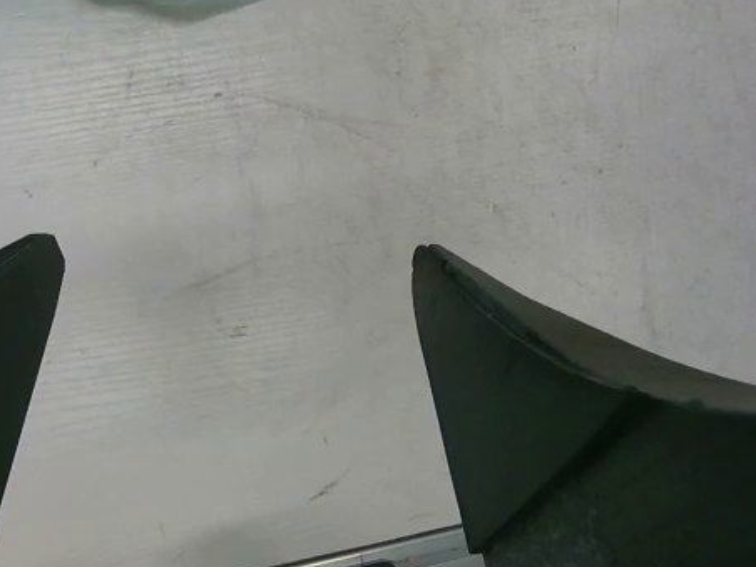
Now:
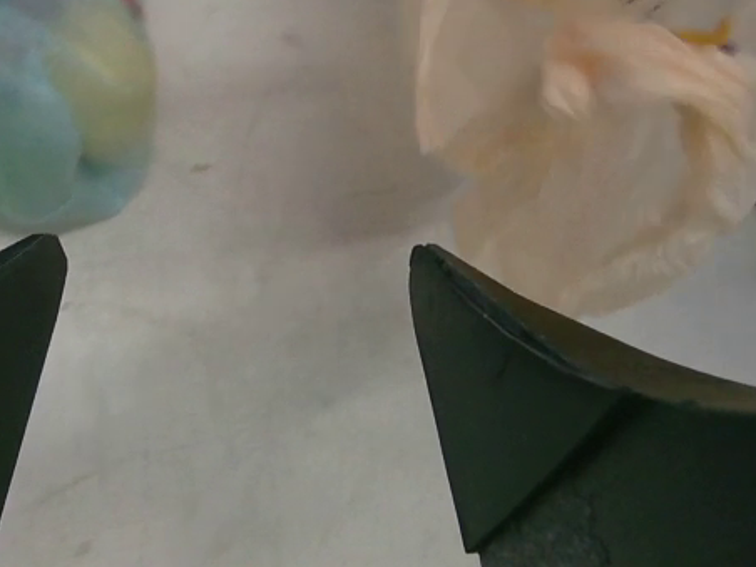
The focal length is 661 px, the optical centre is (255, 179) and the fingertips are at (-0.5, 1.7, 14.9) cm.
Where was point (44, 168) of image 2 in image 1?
out of view
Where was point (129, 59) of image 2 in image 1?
out of view
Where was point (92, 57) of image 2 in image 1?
out of view
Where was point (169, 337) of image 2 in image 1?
[329, 132]
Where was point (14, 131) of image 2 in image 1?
out of view
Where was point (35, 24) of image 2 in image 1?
out of view
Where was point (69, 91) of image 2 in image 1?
out of view
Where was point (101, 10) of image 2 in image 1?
out of view
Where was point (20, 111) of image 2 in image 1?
out of view
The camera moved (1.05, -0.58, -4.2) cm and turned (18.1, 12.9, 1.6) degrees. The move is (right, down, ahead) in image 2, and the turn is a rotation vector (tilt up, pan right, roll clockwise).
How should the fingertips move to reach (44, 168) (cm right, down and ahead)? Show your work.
In image 1: out of view, so can't triangulate
Depth ≈ 34.3 cm
Right of the camera = (x − centre x) × depth / focal length = (44 − 255) × 34.3 / 661 = -10.9 cm
Down from the camera = (y − centre y) × depth / focal length = (168 − 179) × 34.3 / 661 = -0.6 cm
Offset = (right, down, depth) − fingertips = (-10.9, -0.6, 34.3) − (-0.5, 1.7, 14.9) = (-10.4, -2.3, 19.4) cm
If I closed now, would that point be between the fingertips? no
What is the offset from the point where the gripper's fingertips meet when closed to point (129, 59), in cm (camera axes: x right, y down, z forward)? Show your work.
In image 1: out of view, so can't triangulate
Depth ≈ 36.0 cm
Right of the camera = (x − centre x) × depth / focal length = (129 − 255) × 36.0 / 661 = -6.9 cm
Down from the camera = (y − centre y) × depth / focal length = (59 − 179) × 36.0 / 661 = -6.5 cm
Offset = (right, down, depth) − fingertips = (-6.9, -6.5, 36.0) − (-0.5, 1.7, 14.9) = (-6.4, -8.2, 21.1) cm
If I closed now, would that point be between the fingertips? no
